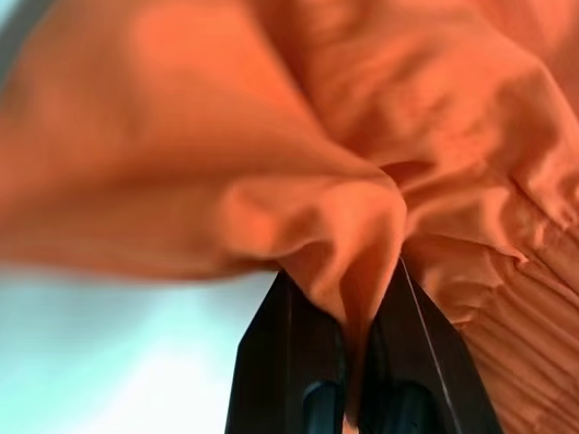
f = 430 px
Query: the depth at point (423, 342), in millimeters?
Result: Approx. 62 millimeters
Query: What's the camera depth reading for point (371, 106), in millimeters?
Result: Approx. 79 millimeters
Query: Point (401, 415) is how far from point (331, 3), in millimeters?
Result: Approx. 67 millimeters
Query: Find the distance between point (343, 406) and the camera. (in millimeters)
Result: Approx. 64 millimeters
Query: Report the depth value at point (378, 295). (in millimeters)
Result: Approx. 65 millimeters
